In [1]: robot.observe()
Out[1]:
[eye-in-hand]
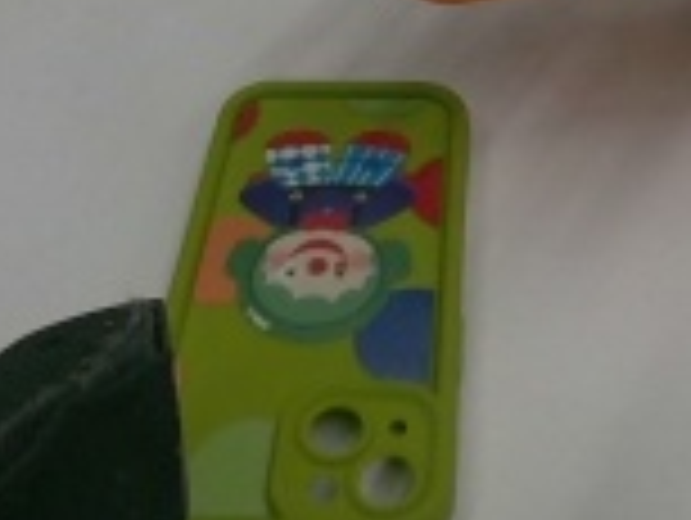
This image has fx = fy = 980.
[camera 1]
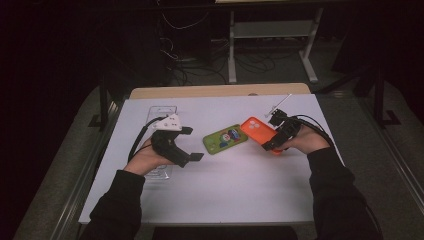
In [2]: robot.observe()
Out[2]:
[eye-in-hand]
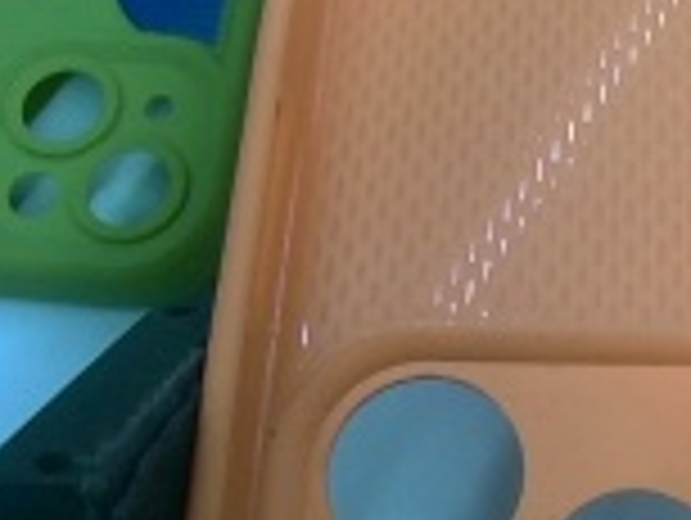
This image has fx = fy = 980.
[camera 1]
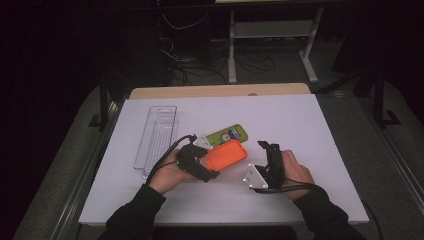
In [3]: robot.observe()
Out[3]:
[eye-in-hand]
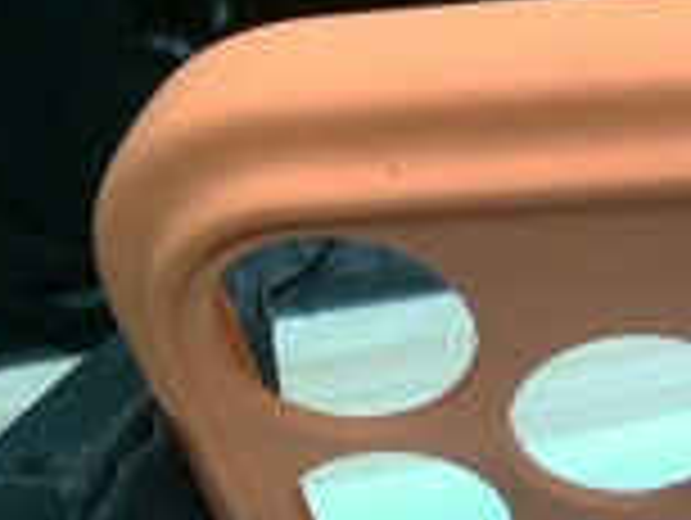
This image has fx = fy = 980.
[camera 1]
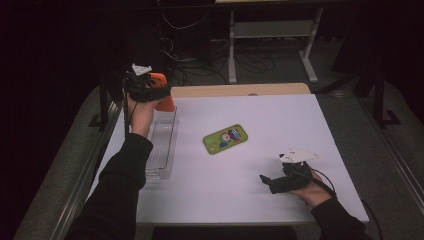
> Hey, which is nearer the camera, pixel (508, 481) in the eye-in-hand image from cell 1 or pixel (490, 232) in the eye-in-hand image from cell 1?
pixel (508, 481) in the eye-in-hand image from cell 1
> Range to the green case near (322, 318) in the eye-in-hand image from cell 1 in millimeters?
257mm
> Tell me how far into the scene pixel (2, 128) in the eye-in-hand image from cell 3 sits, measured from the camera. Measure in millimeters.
1211mm
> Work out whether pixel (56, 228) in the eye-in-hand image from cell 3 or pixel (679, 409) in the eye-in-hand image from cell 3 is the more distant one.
pixel (56, 228) in the eye-in-hand image from cell 3
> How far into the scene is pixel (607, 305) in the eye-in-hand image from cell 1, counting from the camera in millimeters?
263mm
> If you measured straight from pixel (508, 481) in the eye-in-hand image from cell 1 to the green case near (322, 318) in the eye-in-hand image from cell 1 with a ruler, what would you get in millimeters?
63mm
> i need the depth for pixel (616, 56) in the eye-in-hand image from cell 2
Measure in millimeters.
86mm
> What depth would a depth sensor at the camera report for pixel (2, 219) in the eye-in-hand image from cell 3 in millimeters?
1276mm
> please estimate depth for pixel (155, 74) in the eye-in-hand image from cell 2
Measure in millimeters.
164mm
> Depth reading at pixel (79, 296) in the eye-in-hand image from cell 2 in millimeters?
160mm
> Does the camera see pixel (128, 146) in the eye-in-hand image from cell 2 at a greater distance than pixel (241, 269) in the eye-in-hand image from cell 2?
yes
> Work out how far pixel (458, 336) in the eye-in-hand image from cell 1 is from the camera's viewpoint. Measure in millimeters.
251mm
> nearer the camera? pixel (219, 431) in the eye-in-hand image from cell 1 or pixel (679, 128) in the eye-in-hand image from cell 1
pixel (219, 431) in the eye-in-hand image from cell 1
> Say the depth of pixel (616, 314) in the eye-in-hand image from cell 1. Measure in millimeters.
260mm
